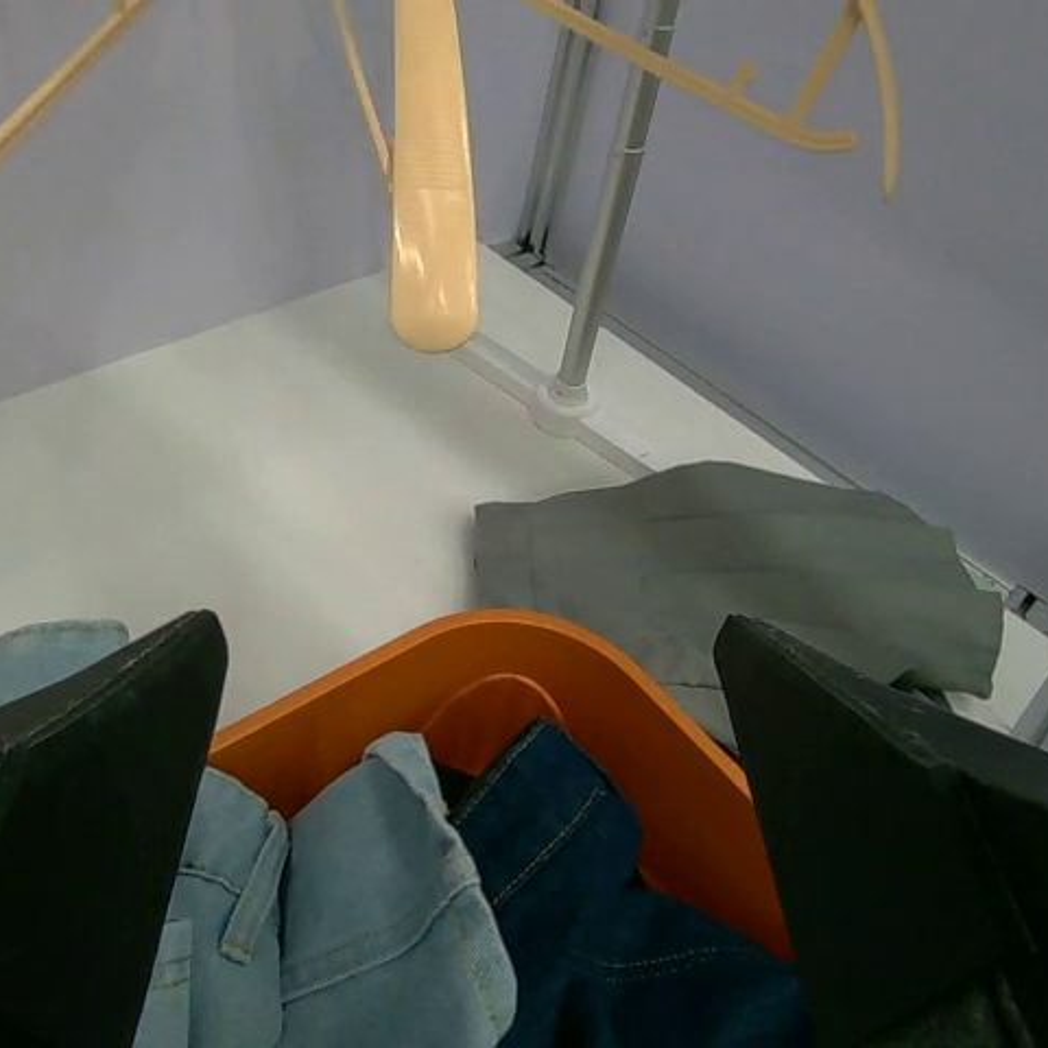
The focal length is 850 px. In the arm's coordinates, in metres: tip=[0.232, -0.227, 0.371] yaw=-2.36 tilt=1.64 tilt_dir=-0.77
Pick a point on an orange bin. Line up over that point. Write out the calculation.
Orange bin: at (706, 852)
Going straight down, the gripper lands at: (396, 957)
Gap right in the image ≈ 0.141 m
Gap up in the image ≈ 0.077 m
Image right, in the arm's axes = (cos(yaw), sin(yaw)) = (cos(-2.36), sin(-2.36)) = (-0.710, -0.704)
Image up, in the arm's axes = (-sin(yaw), cos(yaw)) = (0.704, -0.710)
Move = gap right · image right + gap up · image up = 0.141 · (-0.710, -0.704) + 0.077 · (0.704, -0.710) = (-0.046, -0.154) m
Target = tip + move = (0.232, -0.227) + (-0.046, -0.154) = (0.186, -0.381) m
Distance to move = √((-0.046)² + (-0.154)²) = 0.161 m
Lined up before moving (within 0.02 m)? 0.161 ≥ 0.02, so no
